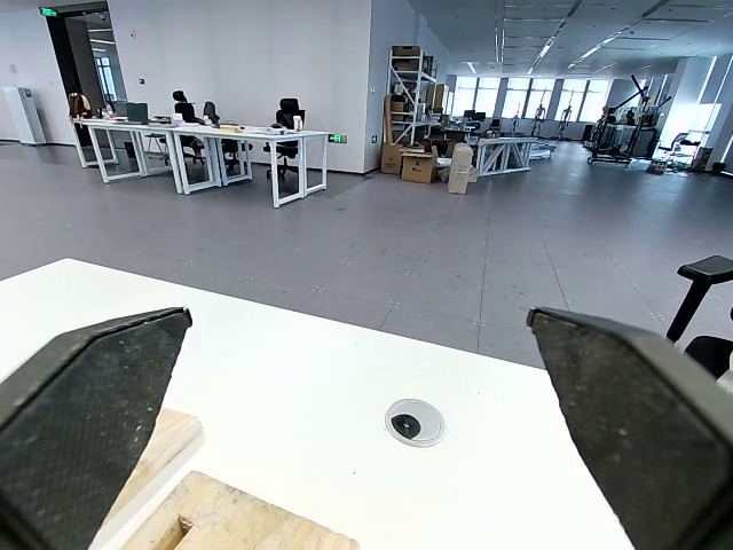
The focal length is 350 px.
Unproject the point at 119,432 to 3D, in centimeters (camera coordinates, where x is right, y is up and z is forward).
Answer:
(-4.8, -2.7, 6.9)

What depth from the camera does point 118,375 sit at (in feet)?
0.228

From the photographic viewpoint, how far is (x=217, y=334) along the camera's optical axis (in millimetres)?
445

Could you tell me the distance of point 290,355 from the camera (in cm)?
41.3

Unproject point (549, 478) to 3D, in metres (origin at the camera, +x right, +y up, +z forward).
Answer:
(0.154, -0.150, 0.287)

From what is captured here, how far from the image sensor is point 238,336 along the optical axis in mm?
444

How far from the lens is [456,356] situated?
1.379 feet

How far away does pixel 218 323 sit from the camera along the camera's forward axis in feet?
1.527

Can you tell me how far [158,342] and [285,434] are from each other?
0.260 meters

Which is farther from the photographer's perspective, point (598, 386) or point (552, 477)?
point (552, 477)

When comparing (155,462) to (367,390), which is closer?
(155,462)

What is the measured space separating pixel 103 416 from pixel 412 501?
0.258 metres

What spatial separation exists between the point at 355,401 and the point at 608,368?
308mm

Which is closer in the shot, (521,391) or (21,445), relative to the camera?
(21,445)

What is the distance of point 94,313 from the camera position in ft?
1.564

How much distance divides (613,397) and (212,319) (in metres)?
0.483

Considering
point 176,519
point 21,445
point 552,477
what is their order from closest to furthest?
point 21,445 → point 176,519 → point 552,477

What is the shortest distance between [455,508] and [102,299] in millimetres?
534

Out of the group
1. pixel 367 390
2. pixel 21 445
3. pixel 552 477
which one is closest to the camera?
pixel 21 445

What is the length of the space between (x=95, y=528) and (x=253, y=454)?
258 mm

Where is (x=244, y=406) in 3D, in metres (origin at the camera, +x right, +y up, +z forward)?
(-0.116, -0.108, 0.343)

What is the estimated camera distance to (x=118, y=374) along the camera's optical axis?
0.069 m

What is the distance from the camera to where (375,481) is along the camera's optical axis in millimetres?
280
